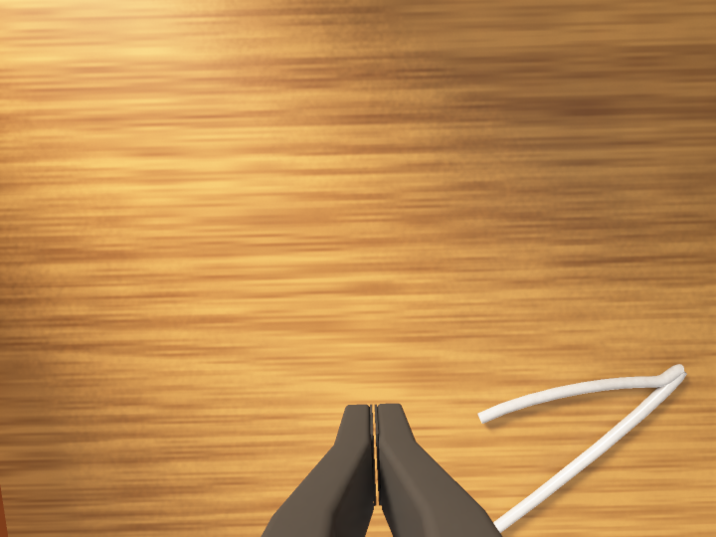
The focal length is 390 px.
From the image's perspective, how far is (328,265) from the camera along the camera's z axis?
0.776ft

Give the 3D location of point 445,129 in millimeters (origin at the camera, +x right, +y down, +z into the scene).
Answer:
(50, -80, 227)

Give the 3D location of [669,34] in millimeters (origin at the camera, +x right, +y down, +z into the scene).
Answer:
(175, -132, 220)

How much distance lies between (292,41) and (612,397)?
0.289 metres

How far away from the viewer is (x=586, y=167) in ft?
0.752

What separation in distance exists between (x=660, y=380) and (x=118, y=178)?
348 millimetres

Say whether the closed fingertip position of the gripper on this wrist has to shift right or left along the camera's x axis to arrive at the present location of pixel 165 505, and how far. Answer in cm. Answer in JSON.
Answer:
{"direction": "left", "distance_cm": 13.1}

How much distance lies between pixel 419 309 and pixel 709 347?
0.598 feet

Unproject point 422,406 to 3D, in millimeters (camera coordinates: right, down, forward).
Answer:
(41, 87, 248)

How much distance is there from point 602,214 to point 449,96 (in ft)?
0.374

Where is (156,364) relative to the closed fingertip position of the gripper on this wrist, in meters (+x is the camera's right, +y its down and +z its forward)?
(-0.131, 0.008, 0.124)

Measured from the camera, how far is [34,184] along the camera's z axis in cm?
23.1

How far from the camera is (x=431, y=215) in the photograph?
23.3 cm

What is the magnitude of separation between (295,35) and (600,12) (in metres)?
0.170

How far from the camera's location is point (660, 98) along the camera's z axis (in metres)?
0.224

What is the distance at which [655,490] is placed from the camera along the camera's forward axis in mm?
256

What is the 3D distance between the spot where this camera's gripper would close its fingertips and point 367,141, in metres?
0.164

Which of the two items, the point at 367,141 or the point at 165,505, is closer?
the point at 367,141

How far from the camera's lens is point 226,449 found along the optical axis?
0.252m

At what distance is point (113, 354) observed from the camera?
0.800 feet

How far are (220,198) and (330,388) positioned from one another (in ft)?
0.441

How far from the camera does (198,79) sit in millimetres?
223
